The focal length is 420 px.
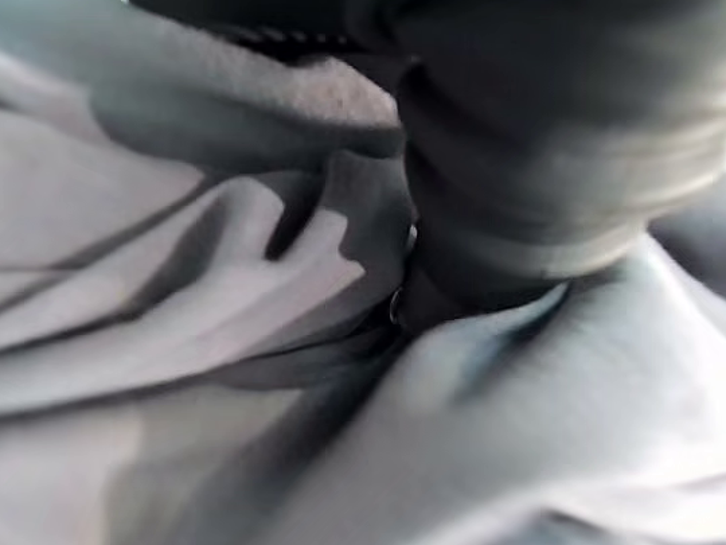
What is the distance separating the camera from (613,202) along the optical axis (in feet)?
0.250

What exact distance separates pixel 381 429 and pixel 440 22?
0.076m

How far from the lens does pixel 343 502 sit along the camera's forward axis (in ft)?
0.278

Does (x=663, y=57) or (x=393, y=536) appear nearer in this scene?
(x=663, y=57)

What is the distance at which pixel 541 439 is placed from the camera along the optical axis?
7.7cm

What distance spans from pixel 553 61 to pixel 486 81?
0.011 meters

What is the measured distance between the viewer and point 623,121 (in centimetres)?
6.5

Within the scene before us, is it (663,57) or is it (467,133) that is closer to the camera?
(663,57)

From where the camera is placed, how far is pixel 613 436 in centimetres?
7.5

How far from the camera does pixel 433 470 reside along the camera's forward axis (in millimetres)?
82

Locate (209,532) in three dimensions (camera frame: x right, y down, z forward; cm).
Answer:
(-3.2, 5.5, 8.7)

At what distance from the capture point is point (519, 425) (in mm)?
79

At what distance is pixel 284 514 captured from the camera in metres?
0.088

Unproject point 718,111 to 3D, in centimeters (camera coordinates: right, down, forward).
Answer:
(5.4, -2.4, 6.3)

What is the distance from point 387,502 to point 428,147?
71 millimetres

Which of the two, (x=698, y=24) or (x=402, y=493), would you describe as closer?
(x=698, y=24)

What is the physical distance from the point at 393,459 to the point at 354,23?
0.084 m

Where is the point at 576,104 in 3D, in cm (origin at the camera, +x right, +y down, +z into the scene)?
(3.2, -2.5, 6.5)

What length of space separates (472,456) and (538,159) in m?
0.056

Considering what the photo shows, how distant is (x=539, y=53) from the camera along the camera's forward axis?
6.2 centimetres
